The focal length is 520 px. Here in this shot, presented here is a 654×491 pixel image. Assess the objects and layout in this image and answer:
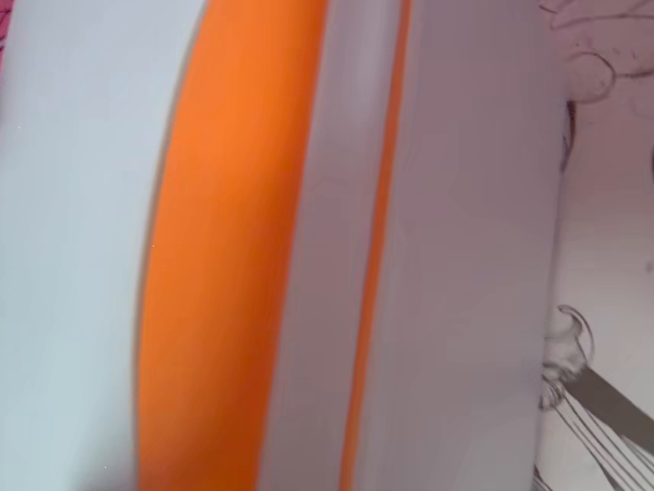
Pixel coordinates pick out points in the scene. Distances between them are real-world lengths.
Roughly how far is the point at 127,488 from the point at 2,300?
0.076 metres

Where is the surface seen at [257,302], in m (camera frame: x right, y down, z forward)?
(-0.012, 0.009, 0.082)

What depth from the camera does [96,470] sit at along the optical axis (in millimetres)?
88

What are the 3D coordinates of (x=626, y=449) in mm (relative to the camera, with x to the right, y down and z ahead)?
(98, 63, 176)

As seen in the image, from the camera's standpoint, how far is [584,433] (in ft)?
0.604

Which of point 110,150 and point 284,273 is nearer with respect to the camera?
point 284,273

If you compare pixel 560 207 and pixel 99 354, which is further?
pixel 560 207

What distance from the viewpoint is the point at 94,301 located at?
3.94 inches

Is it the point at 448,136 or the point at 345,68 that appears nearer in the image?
the point at 345,68

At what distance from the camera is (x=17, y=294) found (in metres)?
0.125

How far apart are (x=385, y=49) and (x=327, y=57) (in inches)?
0.56

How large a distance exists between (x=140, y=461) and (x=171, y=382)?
13 mm

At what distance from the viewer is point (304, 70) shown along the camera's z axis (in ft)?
0.295

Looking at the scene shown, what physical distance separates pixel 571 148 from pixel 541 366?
0.079 m

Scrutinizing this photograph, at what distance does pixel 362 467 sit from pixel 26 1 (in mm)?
175

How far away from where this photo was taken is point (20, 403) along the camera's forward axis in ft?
0.366

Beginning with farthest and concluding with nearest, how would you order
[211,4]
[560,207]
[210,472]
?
1. [560,207]
2. [211,4]
3. [210,472]

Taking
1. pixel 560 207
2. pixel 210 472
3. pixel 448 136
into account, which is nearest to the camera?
pixel 210 472

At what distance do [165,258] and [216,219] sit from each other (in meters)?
0.012

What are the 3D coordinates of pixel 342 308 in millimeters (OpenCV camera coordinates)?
(2, 10, 88)

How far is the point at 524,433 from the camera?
17.6 cm

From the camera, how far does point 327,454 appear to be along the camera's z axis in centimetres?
8.4

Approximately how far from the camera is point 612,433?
0.179 metres
